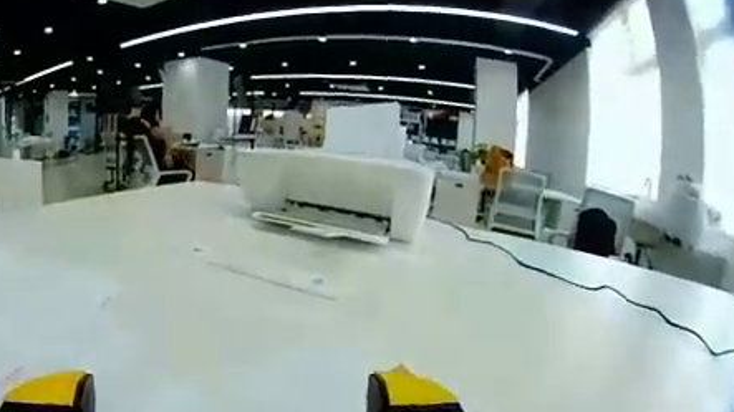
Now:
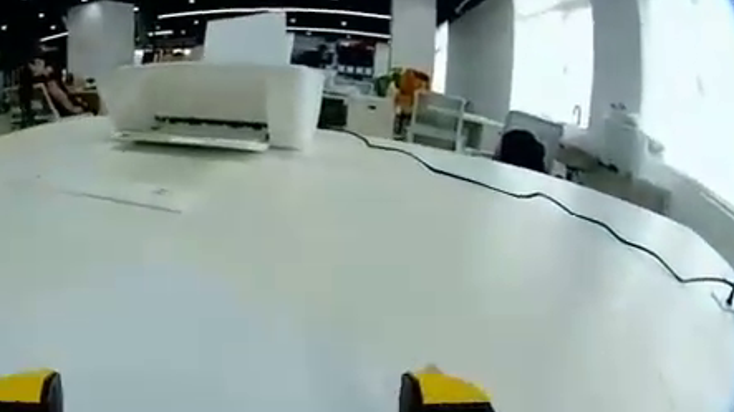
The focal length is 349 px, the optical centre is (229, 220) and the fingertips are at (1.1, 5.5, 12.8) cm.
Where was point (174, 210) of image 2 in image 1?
[328, 298]
